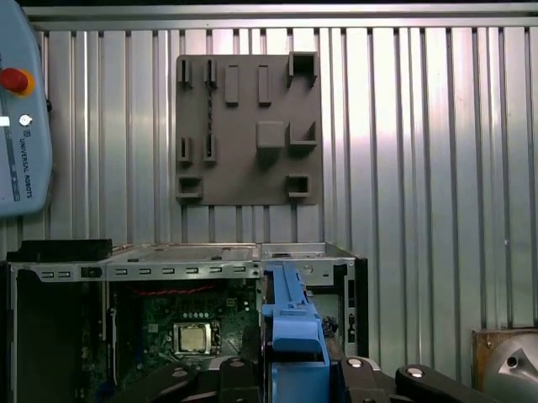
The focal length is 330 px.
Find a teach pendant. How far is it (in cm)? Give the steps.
Pixel: (16, 109)
Endpoints: (26, 16), (26, 214)
Size in the image = 214 - 16 = 198 px
Actual size: about 26.7 cm
Depth = focal length * actual size / size in the image = 330 * 26.7 / 198 = 44.5 cm
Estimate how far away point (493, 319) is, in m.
0.487
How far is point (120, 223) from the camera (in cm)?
47.4
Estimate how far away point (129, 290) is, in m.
0.416
